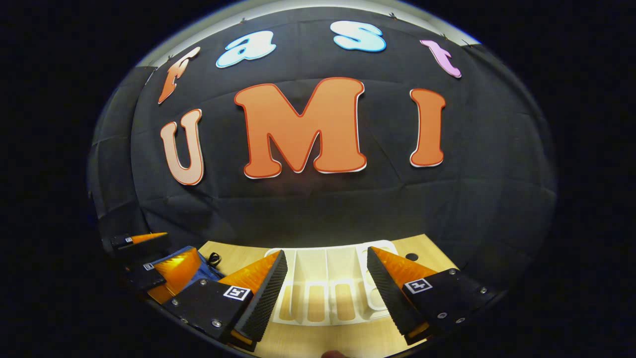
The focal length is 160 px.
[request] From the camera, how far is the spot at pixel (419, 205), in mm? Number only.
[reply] 520
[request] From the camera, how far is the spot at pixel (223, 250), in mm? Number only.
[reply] 599
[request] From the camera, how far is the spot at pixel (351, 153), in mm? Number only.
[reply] 435
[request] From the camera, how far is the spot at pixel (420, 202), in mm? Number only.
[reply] 514
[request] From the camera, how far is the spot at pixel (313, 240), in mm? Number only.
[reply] 578
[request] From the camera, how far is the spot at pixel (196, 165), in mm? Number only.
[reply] 446
